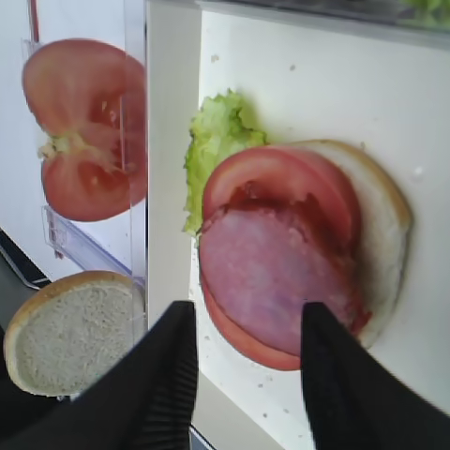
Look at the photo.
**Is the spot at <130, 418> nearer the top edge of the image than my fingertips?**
No

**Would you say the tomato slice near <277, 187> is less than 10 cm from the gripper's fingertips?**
Yes

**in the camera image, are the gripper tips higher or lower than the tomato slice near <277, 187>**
Lower

